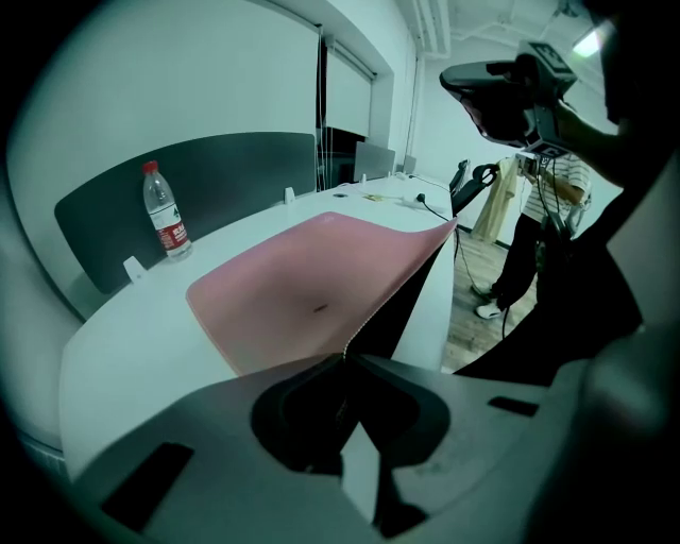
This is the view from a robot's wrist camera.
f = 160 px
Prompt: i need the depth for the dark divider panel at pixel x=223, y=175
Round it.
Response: roughly 0.35 m

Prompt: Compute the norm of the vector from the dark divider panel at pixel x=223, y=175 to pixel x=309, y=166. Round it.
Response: roughly 0.36 m

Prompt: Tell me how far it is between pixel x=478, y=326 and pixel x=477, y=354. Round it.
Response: roughly 0.27 m

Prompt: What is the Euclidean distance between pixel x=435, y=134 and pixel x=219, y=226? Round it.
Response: roughly 3.02 m

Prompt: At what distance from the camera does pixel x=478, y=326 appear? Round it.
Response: roughly 1.05 m

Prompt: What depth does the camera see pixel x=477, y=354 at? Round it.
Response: roughly 0.87 m

